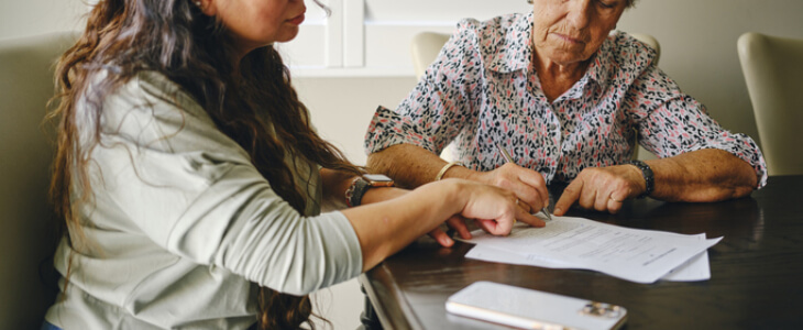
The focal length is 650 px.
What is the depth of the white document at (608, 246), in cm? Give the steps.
Edges: (460, 240), (709, 271)
True size ≈ 32.8 cm
Size in the image = sqrt((709 - 460)^2 + (271 - 240)^2) = 251 px
Depth = focal length * true size / size in the image = 650 * 32.8 / 251 = 84.9 cm
